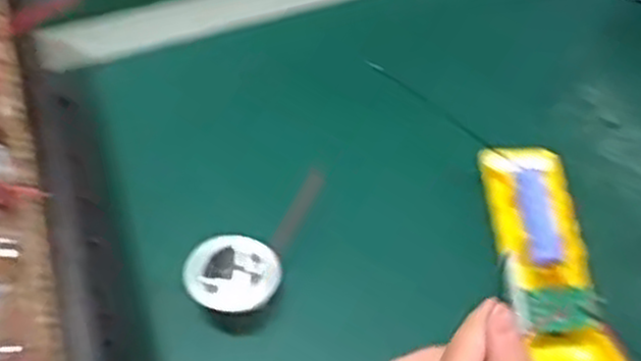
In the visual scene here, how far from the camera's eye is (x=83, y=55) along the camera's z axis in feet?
1.90

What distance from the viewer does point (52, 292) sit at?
296mm

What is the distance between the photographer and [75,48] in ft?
1.91

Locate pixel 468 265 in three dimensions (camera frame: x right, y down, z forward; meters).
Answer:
(0.092, 0.052, 0.512)

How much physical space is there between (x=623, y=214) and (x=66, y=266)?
327 millimetres

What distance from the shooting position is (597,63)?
0.56m

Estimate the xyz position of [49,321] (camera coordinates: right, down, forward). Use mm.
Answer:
(-95, 49, 290)

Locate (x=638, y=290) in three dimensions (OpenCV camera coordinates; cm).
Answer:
(18.0, 6.1, 46.9)

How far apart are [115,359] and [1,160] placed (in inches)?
5.89

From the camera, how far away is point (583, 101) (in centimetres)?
54.1

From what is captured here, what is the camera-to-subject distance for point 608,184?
0.50 meters

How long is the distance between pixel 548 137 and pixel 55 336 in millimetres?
350

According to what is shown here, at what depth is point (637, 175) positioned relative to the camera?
503 millimetres

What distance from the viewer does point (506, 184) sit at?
0.48 metres

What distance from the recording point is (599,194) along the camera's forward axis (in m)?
0.49
